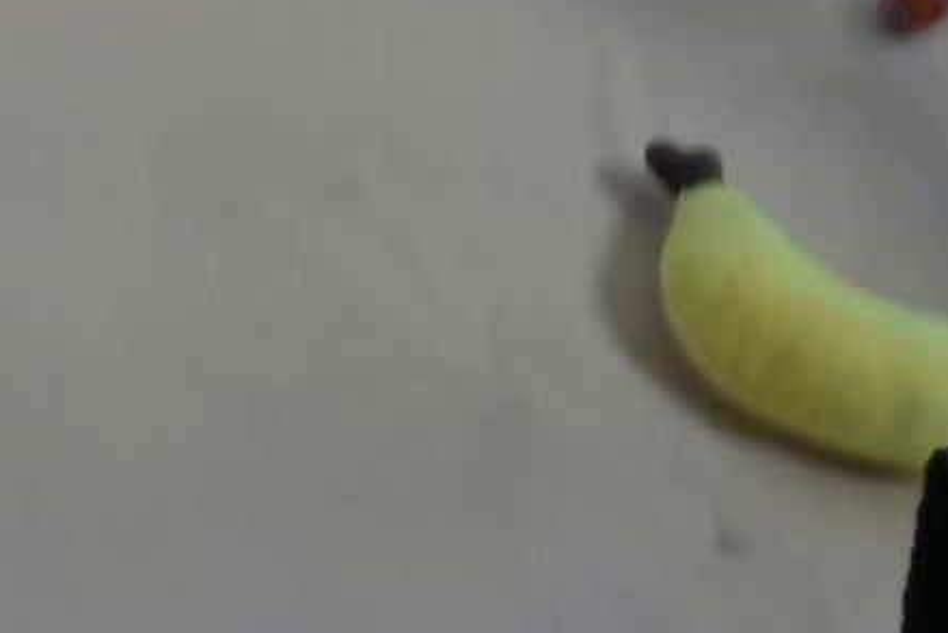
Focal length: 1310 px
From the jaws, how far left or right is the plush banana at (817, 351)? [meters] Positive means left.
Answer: -0.142
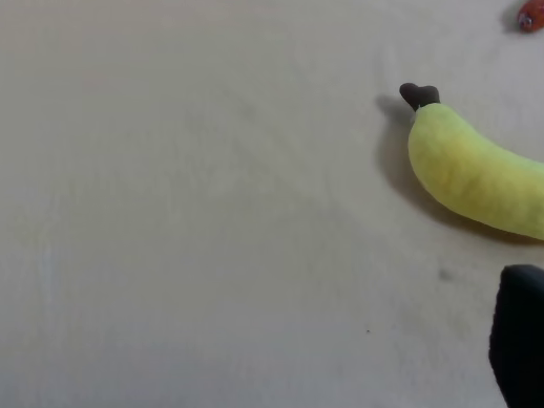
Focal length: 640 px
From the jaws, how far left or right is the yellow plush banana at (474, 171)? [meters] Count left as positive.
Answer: -0.155
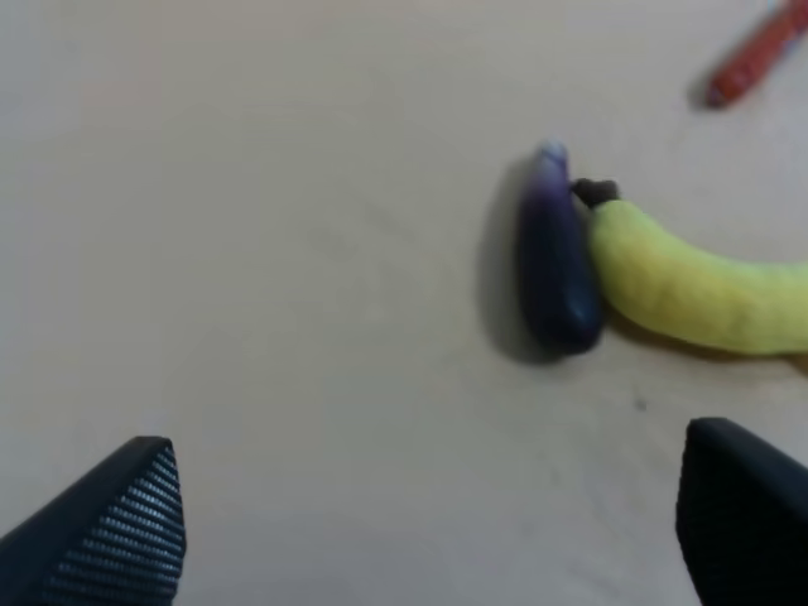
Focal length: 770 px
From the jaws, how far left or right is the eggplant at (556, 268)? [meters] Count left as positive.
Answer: -0.078
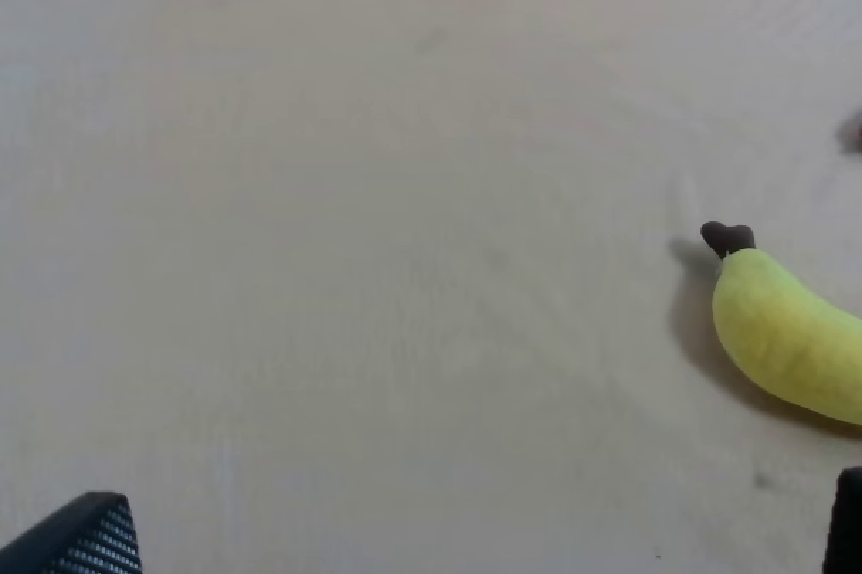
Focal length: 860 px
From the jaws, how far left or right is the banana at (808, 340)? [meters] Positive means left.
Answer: -0.158
